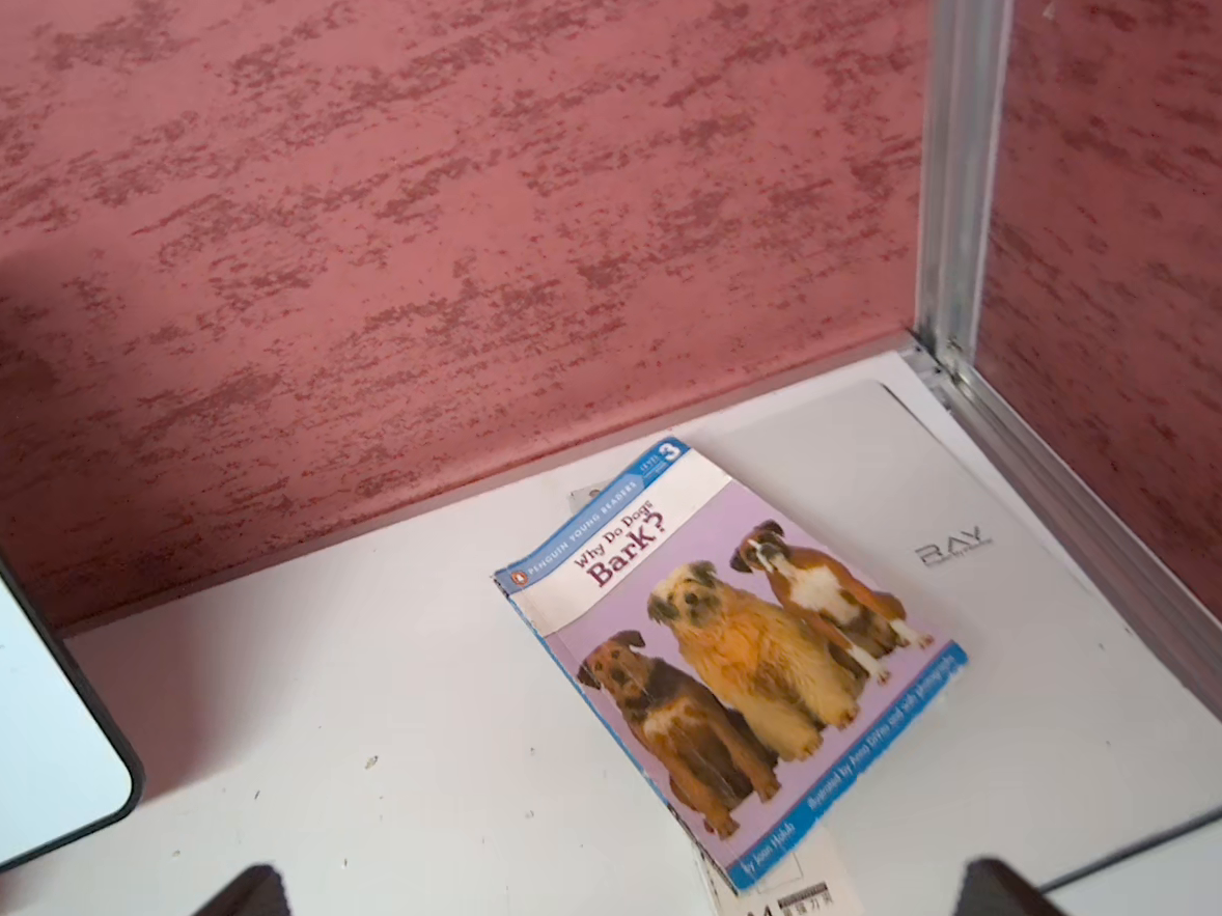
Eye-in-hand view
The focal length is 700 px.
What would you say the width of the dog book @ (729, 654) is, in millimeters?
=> It's about 151 mm across.
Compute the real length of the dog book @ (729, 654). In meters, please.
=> Looks like 0.220 m.
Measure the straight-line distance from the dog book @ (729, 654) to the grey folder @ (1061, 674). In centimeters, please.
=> Looks like 15.6 cm.
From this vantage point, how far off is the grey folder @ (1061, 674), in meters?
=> 0.332 m.
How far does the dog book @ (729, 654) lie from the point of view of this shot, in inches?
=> The camera is 14.5 in from the dog book @ (729, 654).
